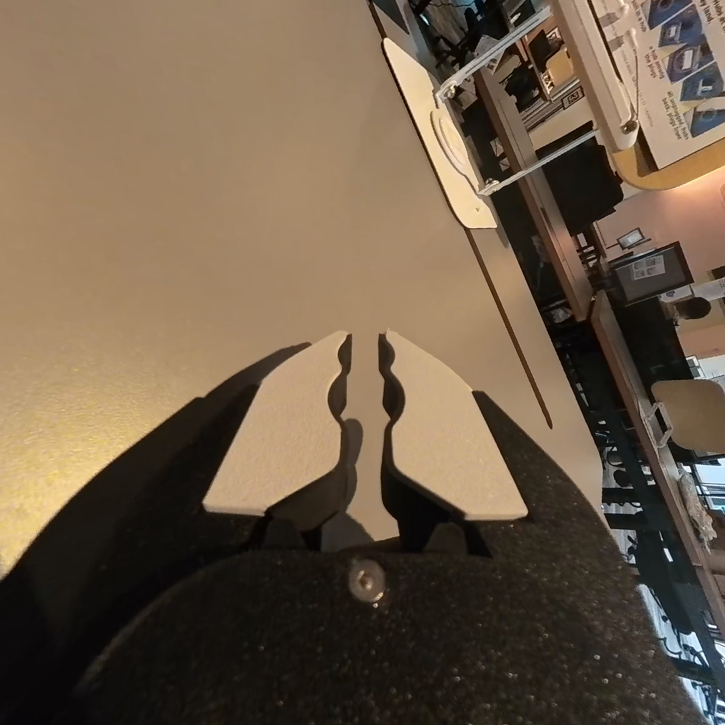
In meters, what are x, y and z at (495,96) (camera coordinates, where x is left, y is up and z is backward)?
(-0.588, 1.184, -1.397)

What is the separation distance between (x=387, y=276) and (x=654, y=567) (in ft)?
8.602

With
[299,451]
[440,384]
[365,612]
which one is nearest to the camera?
[365,612]

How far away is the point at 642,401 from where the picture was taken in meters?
1.575

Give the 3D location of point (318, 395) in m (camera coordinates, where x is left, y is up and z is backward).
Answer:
(0.012, -0.009, -0.090)

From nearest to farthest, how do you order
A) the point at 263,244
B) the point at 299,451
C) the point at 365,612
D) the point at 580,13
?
the point at 365,612 < the point at 299,451 < the point at 263,244 < the point at 580,13

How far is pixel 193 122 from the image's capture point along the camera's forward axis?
0.475 ft

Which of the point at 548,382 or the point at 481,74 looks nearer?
the point at 548,382

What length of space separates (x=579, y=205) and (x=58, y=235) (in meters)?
3.361

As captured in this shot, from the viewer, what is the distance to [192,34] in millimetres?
158

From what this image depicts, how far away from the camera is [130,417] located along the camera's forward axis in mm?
100

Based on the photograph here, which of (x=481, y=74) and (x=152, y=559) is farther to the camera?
(x=481, y=74)

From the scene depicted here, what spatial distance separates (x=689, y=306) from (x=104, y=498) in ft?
13.243

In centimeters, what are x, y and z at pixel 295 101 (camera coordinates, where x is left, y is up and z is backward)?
(4.4, 17.0, -20.4)

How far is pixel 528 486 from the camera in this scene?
67 millimetres

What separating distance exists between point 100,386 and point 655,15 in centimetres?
54.8

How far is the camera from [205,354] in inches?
4.81

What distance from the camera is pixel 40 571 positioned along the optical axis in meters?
0.080

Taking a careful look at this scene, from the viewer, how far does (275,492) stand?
0.215 ft

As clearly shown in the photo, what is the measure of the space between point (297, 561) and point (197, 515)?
0.023m

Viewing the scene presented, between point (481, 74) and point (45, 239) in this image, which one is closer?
point (45, 239)

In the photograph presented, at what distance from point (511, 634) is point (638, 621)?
22 mm

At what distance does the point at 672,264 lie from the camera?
1.725 m
